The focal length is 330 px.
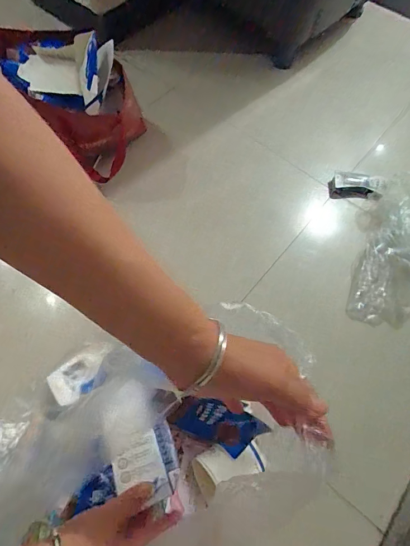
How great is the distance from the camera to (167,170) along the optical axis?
0.96 m

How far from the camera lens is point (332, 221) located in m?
0.88

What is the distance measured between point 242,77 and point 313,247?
0.63 metres

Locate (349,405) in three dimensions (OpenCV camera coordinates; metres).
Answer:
(0.302, 0.278, 0.701)

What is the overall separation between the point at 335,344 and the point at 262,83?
850mm

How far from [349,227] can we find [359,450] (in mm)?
518

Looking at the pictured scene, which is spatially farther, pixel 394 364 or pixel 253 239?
pixel 253 239

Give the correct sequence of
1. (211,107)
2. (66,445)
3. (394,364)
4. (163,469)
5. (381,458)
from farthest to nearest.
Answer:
(211,107) → (394,364) → (381,458) → (66,445) → (163,469)

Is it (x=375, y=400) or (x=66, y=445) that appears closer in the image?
(x=66, y=445)

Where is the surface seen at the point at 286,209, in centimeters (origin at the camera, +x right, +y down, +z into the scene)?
(22.0, -17.0, 89.9)

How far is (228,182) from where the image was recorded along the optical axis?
92.0 centimetres

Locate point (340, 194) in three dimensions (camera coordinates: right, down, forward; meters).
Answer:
(0.370, -0.214, 0.914)

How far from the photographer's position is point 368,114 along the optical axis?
1.46m

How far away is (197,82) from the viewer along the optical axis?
1152mm

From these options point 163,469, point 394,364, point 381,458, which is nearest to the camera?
point 163,469

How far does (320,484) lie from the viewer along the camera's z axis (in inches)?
26.03

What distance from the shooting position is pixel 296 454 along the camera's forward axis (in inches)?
27.35

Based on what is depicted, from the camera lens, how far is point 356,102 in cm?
146.6

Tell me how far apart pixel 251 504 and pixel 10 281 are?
0.74 meters

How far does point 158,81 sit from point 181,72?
101mm

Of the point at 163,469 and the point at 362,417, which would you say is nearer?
the point at 163,469

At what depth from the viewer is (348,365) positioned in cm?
73.0

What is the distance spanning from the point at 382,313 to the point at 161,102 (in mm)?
1021
